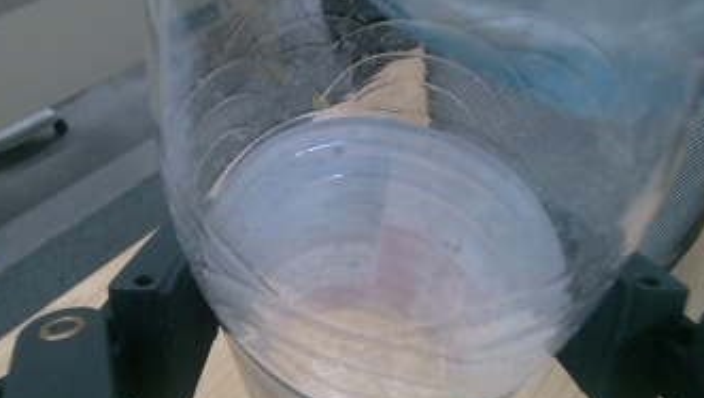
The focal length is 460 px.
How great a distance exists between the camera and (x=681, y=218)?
28.9cm

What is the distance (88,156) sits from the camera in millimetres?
1596

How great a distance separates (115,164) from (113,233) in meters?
0.331

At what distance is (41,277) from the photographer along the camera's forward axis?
1.217 m

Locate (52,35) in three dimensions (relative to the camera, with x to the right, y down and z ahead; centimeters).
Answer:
(-80.1, -43.8, 117.9)

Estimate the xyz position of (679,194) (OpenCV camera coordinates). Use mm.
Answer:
(188, -2, 277)

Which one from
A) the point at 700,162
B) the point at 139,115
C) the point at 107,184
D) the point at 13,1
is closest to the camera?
the point at 700,162

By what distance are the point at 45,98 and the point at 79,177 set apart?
1.153 ft

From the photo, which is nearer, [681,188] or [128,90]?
[681,188]

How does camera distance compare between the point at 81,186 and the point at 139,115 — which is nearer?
the point at 81,186

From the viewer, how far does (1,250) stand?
129.7 cm

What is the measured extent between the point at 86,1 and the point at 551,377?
1.391 meters

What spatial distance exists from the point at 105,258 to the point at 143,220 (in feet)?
0.518

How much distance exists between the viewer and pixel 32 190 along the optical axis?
4.885ft

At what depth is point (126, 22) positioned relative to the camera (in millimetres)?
1296

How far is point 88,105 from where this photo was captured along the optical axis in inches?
73.37

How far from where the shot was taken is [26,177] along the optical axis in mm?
1545

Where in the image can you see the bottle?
[403, 269]
